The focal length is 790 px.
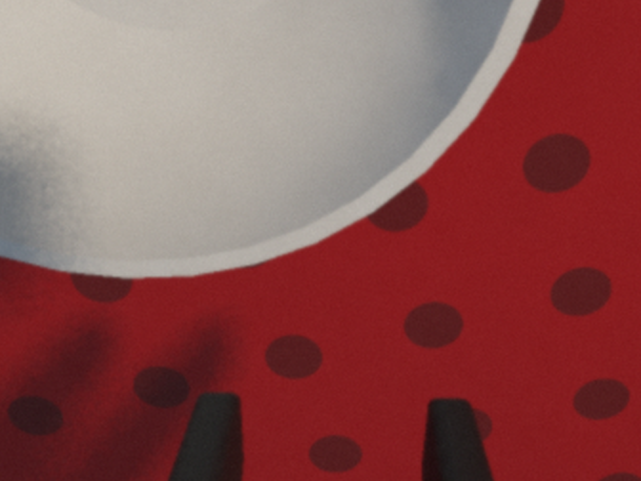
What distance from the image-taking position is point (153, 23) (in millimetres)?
134

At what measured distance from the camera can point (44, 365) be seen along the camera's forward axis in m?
0.18

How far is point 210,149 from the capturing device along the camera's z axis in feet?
0.43

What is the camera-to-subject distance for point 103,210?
0.12 metres

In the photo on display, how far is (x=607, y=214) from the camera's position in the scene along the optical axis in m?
0.16

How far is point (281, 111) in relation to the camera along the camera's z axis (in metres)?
0.13

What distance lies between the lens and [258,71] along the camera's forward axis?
0.432 ft

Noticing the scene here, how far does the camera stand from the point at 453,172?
0.15 m

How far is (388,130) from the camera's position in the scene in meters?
0.11
